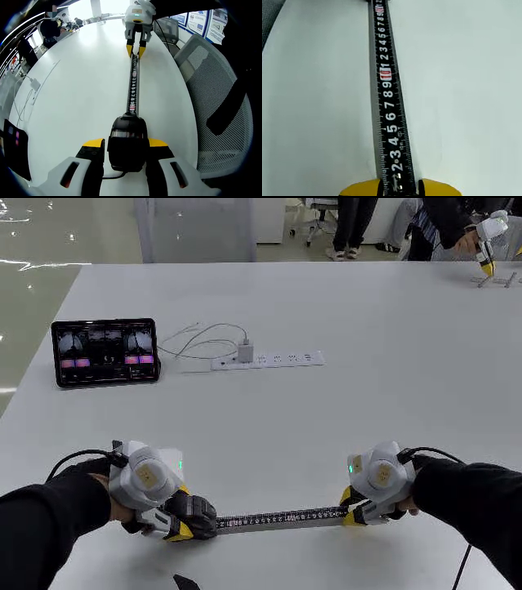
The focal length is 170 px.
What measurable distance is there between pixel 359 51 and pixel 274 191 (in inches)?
6.71

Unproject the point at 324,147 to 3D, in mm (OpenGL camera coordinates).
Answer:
(-59, -43, -139)

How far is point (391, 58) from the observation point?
16.9cm

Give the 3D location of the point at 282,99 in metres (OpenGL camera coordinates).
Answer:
(-0.115, -0.003, -0.156)

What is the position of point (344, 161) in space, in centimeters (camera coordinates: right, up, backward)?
(-4.0, -5.3, -13.4)

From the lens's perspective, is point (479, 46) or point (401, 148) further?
point (479, 46)

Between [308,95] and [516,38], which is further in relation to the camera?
[516,38]

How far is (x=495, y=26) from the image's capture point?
0.643 ft

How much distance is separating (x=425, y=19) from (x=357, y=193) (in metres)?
0.198

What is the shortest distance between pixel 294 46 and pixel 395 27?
12.8 cm

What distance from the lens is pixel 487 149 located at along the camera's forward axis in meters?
0.135

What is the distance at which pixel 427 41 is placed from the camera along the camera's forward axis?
0.598ft

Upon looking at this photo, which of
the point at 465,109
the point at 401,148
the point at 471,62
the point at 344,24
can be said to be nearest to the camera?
the point at 401,148

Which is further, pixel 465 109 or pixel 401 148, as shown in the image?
pixel 465 109

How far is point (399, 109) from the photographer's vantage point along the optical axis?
14.7 centimetres

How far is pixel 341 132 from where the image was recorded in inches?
5.68

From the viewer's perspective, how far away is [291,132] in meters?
0.143

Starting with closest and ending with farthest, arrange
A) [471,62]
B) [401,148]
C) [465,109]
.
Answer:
[401,148] < [465,109] < [471,62]

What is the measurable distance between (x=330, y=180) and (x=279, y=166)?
5.5 cm

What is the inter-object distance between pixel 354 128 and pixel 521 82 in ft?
0.624

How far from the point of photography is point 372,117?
0.488ft

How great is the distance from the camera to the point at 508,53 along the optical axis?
0.178m
